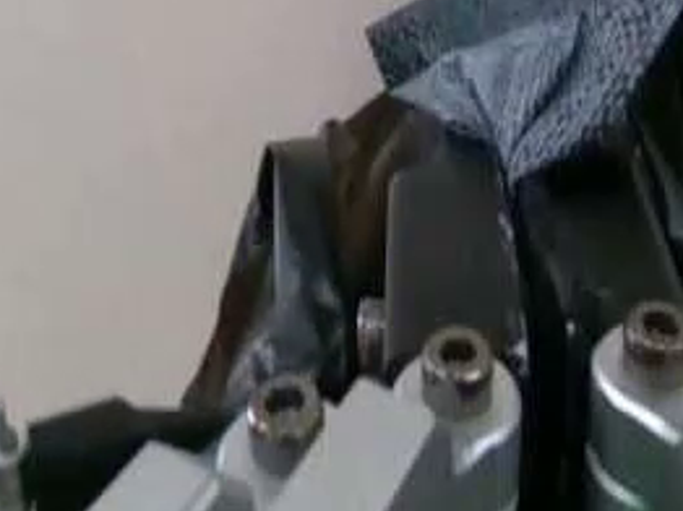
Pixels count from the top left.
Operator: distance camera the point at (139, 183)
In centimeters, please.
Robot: 50.4 cm
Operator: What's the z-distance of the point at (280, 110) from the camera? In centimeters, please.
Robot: 43.7 cm
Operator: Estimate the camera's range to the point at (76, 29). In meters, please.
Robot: 0.495 m
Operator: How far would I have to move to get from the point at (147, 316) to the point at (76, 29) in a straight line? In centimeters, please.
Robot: 13.5 cm
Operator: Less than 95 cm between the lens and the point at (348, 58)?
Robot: yes
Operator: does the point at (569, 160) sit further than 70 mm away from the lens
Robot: yes
